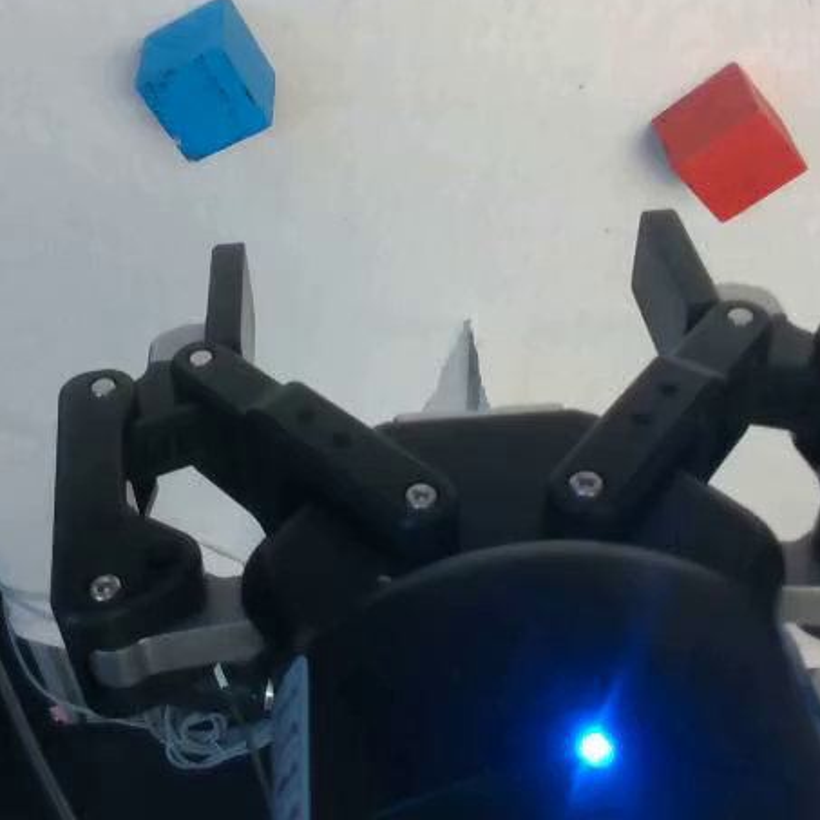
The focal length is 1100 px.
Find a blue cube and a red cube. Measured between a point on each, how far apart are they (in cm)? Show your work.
Blue cube: pixel (205, 78), depth ≈ 52.8 cm
Red cube: pixel (728, 145), depth ≈ 55.1 cm
Difference across the image ≈ 25.9 cm
Depth difference = 55.1 − 52.8 = 2.3 cm
Total distance = √(difference across the image² + depth difference²) = √(25.9² + 2.3²) = 26.0 cm
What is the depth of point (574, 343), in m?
0.715
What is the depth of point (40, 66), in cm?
58.0
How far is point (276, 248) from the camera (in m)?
0.663
